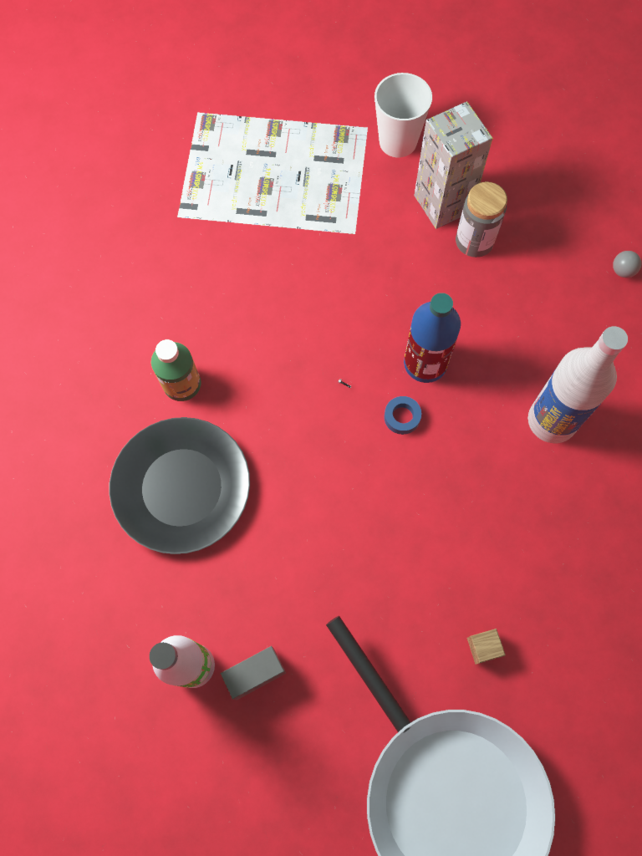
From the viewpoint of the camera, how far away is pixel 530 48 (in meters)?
1.522

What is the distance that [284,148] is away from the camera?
1.462m

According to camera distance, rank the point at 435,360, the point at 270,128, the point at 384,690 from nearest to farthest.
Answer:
the point at 384,690
the point at 435,360
the point at 270,128

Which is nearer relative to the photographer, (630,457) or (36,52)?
(630,457)

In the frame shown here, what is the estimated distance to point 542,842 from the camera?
1.089m

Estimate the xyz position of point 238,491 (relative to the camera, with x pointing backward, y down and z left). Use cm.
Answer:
(-125.7, 9.3, 12.1)

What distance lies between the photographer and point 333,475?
1280mm

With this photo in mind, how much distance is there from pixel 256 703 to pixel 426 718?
0.234 m

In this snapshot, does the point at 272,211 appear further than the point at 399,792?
Yes

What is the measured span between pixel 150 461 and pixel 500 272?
0.632 meters

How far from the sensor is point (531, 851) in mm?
1095

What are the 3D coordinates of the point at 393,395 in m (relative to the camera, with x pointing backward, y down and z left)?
(-1.319, -0.050, -0.112)

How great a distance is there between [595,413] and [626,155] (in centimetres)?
47.2

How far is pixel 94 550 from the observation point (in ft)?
4.096

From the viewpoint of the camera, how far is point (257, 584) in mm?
1230

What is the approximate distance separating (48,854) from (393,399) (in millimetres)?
783

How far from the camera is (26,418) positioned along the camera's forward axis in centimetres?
131.4
